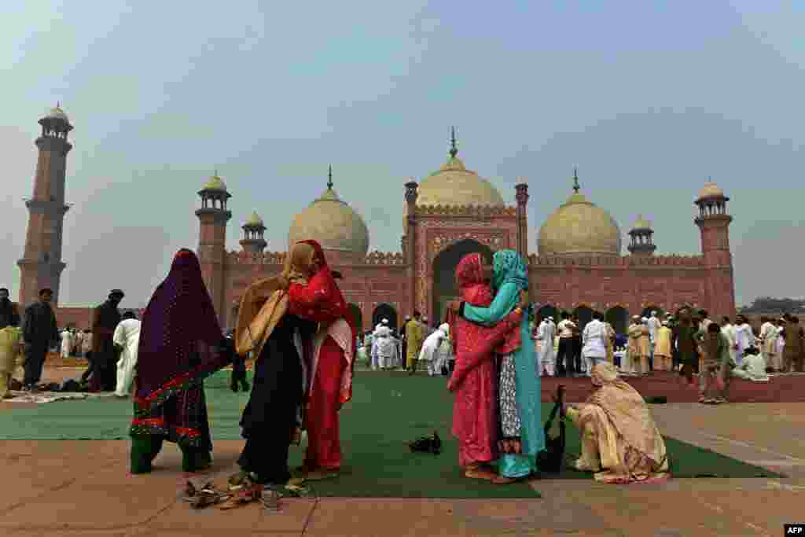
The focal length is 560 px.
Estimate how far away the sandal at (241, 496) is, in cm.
250.0
